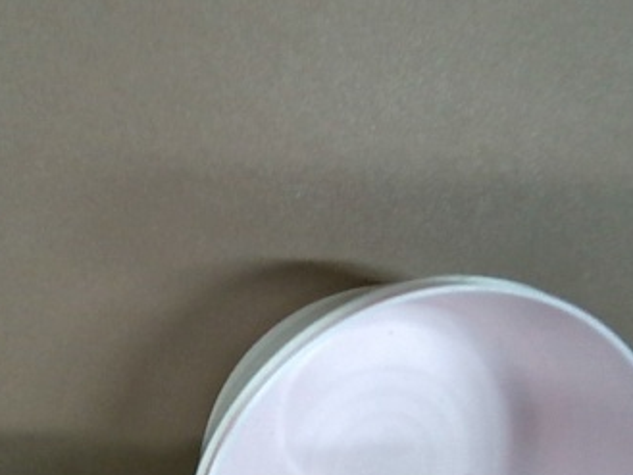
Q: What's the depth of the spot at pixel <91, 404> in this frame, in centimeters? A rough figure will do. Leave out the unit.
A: 19
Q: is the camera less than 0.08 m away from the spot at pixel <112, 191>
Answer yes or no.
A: no
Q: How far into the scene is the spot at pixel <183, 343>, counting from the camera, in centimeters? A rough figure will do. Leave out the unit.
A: 19
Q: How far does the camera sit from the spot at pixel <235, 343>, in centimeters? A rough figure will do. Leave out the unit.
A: 19
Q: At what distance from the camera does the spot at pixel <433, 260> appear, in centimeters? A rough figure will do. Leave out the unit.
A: 21
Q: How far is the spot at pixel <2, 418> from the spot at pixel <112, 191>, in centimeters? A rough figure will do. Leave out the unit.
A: 6
